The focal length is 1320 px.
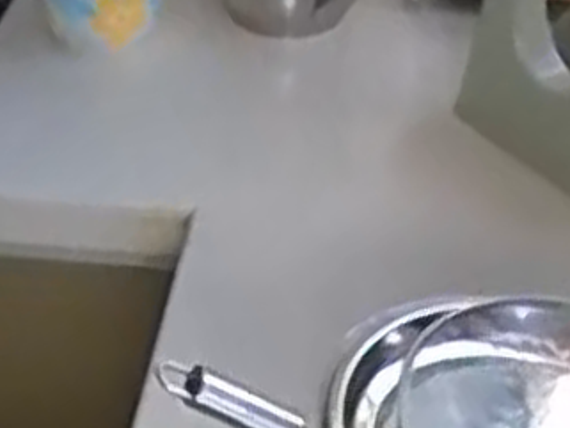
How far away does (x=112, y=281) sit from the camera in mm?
1272

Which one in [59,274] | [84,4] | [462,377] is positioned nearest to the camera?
[462,377]

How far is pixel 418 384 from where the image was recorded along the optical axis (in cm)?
57.2

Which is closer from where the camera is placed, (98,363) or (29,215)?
(29,215)

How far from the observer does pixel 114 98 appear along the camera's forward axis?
1081 mm

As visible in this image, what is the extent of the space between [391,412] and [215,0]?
0.57 m

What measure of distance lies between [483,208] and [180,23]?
301 mm

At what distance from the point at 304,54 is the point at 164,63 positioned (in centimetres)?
11.9

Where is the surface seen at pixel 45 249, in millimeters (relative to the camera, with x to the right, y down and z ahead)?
(-174, 26, 949)

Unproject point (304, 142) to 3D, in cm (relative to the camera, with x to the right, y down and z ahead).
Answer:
(1.6, -6.1, 113.5)

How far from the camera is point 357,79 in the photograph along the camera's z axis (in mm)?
1121

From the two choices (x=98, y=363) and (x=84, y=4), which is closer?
(x=84, y=4)

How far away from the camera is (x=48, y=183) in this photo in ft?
3.20

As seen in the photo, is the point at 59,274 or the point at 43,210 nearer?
the point at 43,210

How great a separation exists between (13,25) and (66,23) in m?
0.06

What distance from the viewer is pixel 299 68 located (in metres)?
1.11

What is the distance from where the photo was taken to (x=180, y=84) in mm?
1092

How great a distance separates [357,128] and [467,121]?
0.18 metres

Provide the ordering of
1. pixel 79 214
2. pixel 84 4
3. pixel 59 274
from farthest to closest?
pixel 59 274, pixel 84 4, pixel 79 214

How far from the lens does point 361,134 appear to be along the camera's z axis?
1129mm

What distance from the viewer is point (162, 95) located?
1090mm

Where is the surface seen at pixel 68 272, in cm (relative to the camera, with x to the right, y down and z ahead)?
(-20.9, 5.7, 126.0)

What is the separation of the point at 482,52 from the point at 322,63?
20.1 cm
